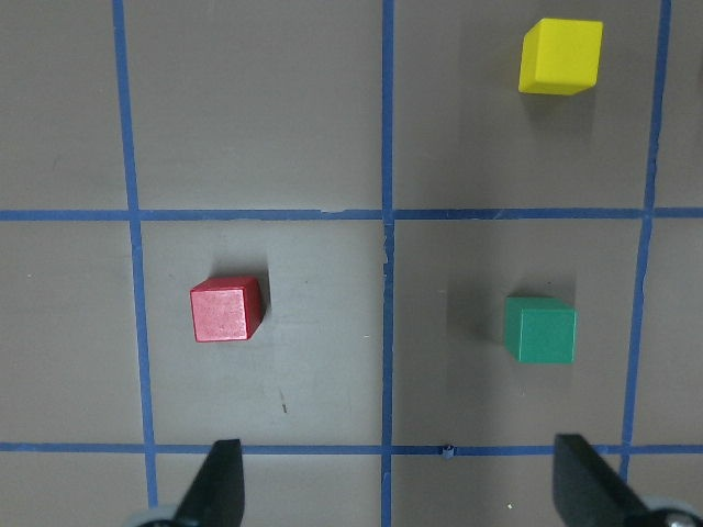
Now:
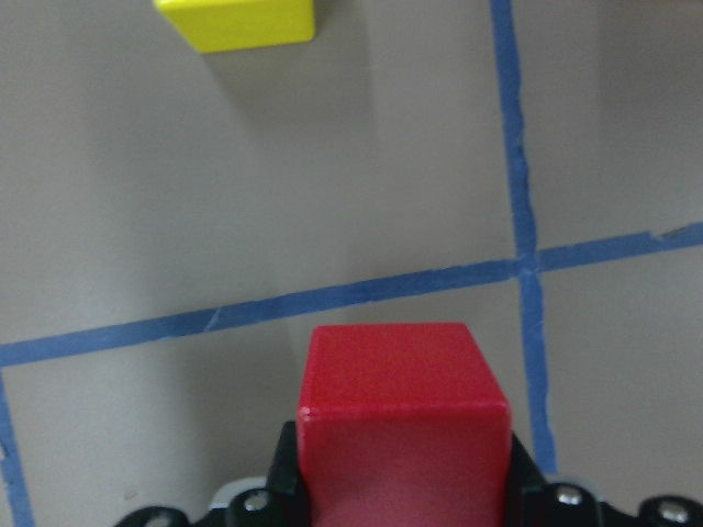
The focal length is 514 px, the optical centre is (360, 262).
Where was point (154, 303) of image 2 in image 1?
[474, 201]
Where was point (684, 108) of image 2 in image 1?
out of view
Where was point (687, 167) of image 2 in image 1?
out of view
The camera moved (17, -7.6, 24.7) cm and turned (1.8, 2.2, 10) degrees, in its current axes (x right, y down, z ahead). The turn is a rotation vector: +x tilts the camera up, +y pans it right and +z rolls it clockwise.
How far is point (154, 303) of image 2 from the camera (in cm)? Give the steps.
Match in image 1: (474, 201)
Lens distortion: small
With the camera's turn undone = (474, 201) rotated by (-1.8, -2.2, -10) degrees = (442, 201)
Parallax in x = 442 - 154 = 288 px
Pixels from centre = 442 - 360 = 82 px
Depth = (focal length × move right - pixels from centre × move ahead) / parallax = (514 × 17 - 82 × 24.7) / 288 = (8738 - 2025.4) / 288 = 6712.6 / 288 = 23.3 cm
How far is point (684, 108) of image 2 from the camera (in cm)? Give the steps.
Match in image 1: out of view, so can't triangulate
Estimated depth ≈ 22.2 cm
